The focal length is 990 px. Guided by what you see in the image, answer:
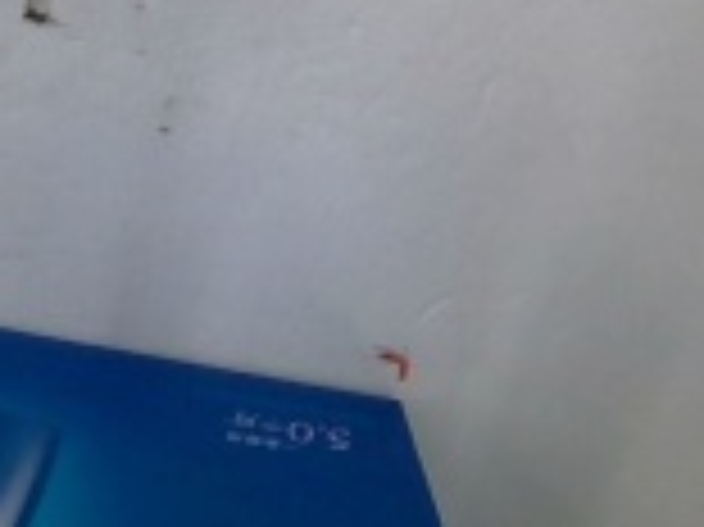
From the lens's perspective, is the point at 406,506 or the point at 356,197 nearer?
the point at 406,506

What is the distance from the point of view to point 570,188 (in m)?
0.271

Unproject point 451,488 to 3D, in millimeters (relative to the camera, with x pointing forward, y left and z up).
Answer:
(300, -29, -67)

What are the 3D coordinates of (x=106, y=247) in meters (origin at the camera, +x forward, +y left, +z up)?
(0.259, 0.066, 0.004)

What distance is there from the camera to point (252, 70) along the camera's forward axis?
0.248 m

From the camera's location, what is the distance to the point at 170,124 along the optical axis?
250 mm

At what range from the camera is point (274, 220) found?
0.863 ft

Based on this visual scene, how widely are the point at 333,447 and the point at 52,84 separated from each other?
11.6 cm

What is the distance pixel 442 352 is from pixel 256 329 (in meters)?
0.053

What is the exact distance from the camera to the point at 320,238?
10.49 inches

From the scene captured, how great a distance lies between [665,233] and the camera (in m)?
0.279

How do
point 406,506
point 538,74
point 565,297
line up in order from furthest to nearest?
point 565,297, point 538,74, point 406,506

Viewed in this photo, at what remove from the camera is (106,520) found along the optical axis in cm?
19.5

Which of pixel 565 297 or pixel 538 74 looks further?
pixel 565 297

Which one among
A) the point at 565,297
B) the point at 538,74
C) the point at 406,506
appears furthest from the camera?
the point at 565,297

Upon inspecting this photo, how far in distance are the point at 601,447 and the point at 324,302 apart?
0.316ft

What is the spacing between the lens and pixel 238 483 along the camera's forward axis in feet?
0.727

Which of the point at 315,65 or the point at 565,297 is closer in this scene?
the point at 315,65

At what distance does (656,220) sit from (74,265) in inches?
6.23

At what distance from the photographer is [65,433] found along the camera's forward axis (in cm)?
22.0

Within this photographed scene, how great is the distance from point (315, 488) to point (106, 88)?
0.111m

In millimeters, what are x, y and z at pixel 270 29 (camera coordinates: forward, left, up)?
(245, 21, 59)
